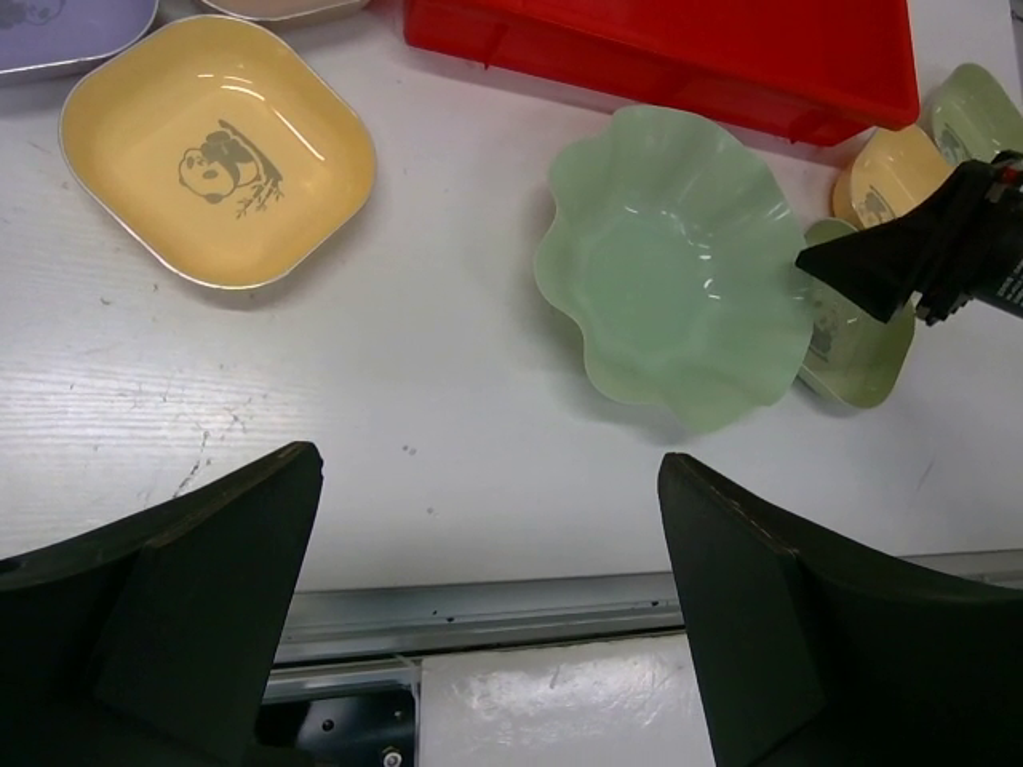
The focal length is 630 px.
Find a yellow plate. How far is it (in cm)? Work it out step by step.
Position in the image: (211, 143)
Opposite edges: (133, 232), (303, 62)
Size in pixels = sqrt((303 - 133)^2 + (232 - 62)^2) = 240 px
True size ≈ 14.0 cm
Depth = focal length * true size / size in pixels = 630 * 14.0 / 240 = 36.8 cm
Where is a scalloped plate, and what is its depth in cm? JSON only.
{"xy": [668, 248], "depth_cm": 49.3}
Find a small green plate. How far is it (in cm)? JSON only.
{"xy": [857, 352], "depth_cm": 55.2}
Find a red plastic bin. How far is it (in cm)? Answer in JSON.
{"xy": [627, 55], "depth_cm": 42.9}
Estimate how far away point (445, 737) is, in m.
0.377
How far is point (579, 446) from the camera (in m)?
0.440
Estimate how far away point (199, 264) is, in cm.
35.5
